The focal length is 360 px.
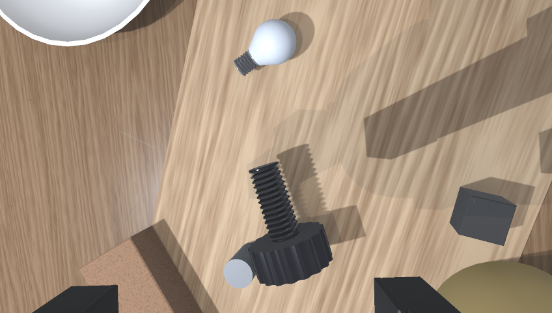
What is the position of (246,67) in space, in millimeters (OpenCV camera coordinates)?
(-18, -55, 219)

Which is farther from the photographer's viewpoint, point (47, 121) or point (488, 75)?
point (47, 121)

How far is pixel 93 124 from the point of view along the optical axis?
0.271 metres

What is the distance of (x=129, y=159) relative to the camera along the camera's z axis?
0.877ft

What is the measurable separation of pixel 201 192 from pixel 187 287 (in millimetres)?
74

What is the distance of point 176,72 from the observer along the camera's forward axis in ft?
0.820

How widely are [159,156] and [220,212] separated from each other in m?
0.061

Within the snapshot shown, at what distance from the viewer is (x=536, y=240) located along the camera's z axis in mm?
208

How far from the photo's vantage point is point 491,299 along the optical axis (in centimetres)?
17.9

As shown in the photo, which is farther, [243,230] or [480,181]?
[243,230]

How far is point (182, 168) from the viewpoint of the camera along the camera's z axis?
0.839 feet

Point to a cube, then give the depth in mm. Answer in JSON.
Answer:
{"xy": [482, 216], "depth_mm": 191}

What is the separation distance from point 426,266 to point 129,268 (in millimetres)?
195

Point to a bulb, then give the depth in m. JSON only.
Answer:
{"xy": [268, 46], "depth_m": 0.205}

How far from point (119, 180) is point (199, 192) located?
67mm

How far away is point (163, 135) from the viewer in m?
0.258

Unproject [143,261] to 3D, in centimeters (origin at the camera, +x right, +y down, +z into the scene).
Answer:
(-9.0, 7.1, 24.1)

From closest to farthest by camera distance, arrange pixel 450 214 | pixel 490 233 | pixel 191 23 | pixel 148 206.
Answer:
pixel 490 233 → pixel 450 214 → pixel 191 23 → pixel 148 206

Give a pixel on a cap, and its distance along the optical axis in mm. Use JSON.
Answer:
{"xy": [240, 268], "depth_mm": 221}

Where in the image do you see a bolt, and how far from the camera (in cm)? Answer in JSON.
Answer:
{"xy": [286, 241], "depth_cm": 20.6}

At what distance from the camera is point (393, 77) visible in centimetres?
21.4
